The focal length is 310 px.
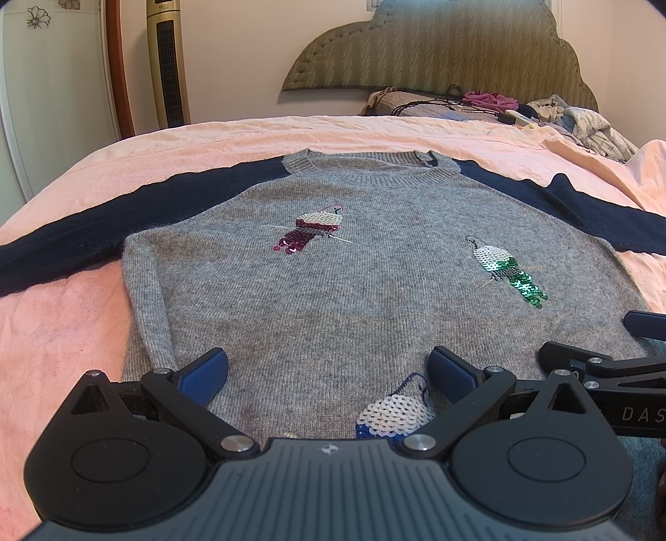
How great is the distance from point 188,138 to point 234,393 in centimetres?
49.7

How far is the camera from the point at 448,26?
1040 millimetres

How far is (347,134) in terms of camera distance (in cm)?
42.2

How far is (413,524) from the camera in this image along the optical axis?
0.125 ft

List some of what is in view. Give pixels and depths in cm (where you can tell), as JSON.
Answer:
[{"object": "grey knit sweater", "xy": [354, 291], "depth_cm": 17.6}, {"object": "pink bed sheet", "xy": [62, 333]}, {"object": "white cabinet", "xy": [42, 96]}, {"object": "padded green headboard", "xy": [437, 45], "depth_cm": 111.3}, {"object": "gold tower fan", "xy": [166, 62], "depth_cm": 83.1}]

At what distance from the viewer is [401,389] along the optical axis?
128mm

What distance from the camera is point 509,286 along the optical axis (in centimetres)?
17.9

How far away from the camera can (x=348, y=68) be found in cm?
116.0

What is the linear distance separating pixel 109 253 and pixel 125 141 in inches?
19.36

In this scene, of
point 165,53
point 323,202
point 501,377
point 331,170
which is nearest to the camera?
point 501,377

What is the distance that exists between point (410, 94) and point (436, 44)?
36.2cm

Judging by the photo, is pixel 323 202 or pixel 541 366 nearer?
pixel 541 366

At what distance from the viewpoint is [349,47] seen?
1.10 m

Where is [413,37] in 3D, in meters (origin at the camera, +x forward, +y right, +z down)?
(1.083, 0.384, -1.104)

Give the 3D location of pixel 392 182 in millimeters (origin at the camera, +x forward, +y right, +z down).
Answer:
(296, 62, -95)

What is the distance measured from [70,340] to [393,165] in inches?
13.45

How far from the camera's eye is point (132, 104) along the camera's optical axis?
3.524 feet

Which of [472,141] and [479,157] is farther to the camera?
[472,141]
